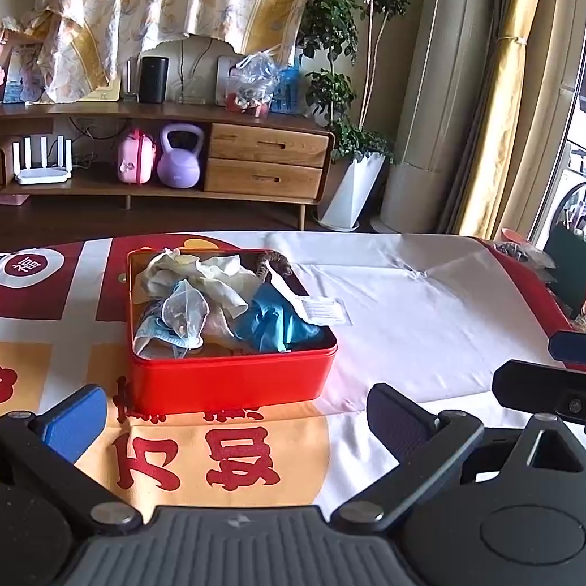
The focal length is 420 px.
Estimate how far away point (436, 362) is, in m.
0.445
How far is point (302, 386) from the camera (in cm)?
36.2
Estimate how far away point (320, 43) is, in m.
1.534
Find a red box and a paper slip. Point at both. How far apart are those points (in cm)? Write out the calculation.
Red box: at (218, 380), depth ≈ 33.3 cm
Paper slip: at (315, 309), depth ≈ 39.0 cm
Offset across the image ≈ 10.3 cm
Depth offset = 39.0 - 33.3 = 5.7 cm
Straight-line distance = sqrt(offset across the image^2 + depth offset^2) = sqrt(10.3^2 + 5.7^2) = 11.8 cm
